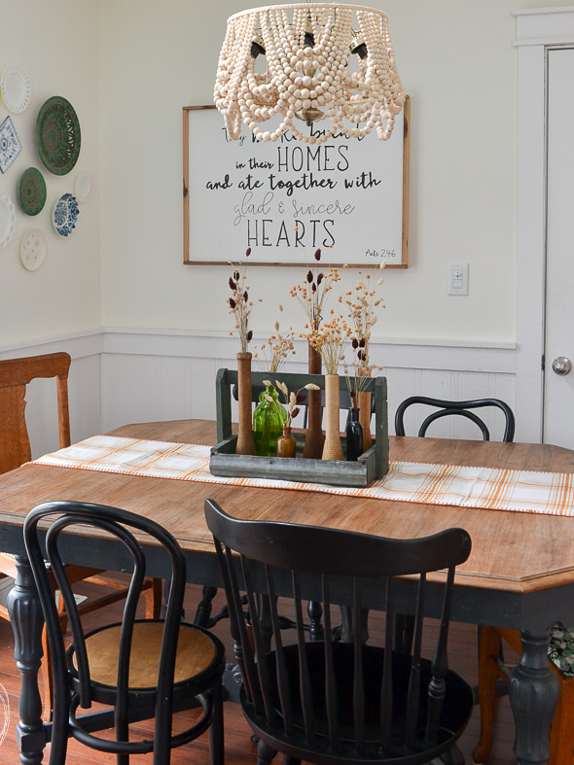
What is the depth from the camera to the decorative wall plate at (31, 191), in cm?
329.7
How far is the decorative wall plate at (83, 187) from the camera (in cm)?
368.2
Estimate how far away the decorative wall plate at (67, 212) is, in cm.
354.9
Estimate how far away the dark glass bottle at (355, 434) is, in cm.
213.7
